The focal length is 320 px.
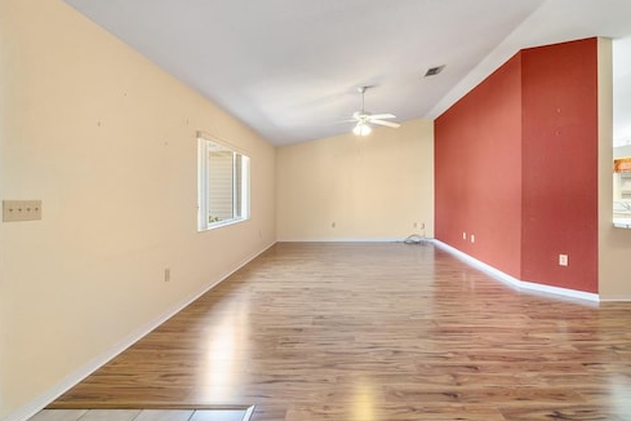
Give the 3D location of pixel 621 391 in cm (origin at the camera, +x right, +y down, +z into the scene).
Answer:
(188, 111, 185)

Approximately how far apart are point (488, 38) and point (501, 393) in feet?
11.2

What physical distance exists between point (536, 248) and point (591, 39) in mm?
2486

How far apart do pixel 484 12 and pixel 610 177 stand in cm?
234

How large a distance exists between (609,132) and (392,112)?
3852 millimetres

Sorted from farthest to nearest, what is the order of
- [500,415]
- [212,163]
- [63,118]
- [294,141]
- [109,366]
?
[294,141] → [212,163] → [109,366] → [63,118] → [500,415]

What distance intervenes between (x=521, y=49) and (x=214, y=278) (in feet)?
16.0

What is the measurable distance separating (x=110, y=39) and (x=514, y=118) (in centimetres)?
438

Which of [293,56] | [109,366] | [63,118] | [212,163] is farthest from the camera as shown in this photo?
[212,163]

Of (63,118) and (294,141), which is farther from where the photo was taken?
(294,141)

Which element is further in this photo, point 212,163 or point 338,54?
point 212,163

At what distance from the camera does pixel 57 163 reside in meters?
2.07

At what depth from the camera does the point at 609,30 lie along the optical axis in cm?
302

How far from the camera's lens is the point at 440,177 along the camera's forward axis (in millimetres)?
7314

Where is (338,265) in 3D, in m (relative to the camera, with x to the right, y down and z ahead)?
(0.44, 0.93, 5.56)

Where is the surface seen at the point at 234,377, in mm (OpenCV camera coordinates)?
(-522, 1104, 2253)

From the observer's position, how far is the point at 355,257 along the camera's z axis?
6.20m

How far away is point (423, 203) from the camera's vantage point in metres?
7.95

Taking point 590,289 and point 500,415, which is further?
point 590,289

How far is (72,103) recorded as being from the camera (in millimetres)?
2142

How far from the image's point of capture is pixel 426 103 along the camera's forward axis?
624 cm

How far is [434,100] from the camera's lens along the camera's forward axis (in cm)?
599

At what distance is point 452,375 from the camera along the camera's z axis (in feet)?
6.97
